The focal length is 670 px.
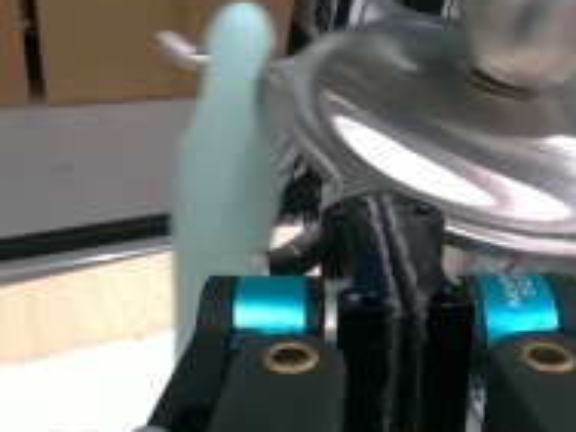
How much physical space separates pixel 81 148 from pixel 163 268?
3.992 feet

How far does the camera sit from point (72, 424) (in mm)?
486

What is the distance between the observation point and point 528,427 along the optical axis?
0.06 metres

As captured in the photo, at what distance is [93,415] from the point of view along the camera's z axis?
495 millimetres

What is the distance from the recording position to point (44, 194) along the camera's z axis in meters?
1.60

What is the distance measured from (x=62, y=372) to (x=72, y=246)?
3.352 feet

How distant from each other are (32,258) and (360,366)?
1.48 m

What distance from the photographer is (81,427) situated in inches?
19.13

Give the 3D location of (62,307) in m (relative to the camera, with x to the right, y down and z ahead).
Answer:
(-0.197, 0.081, 0.589)

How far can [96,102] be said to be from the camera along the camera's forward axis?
6.360ft

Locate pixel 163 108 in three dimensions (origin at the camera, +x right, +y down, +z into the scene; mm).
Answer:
(-360, -313, 1965)

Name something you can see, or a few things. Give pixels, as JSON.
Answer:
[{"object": "plate", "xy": [513, 148]}, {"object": "pale green handle", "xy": [225, 166]}]

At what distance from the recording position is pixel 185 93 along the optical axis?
2.03m

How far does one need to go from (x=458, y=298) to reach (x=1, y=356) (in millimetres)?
534

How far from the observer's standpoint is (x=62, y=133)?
5.913ft
